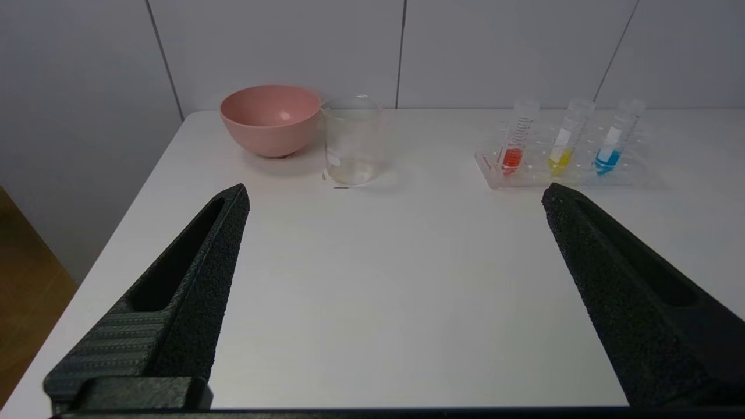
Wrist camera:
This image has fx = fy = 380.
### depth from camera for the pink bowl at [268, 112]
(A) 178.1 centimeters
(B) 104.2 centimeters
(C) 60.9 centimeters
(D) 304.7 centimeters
C

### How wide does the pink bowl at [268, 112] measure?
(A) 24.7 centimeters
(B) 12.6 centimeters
B

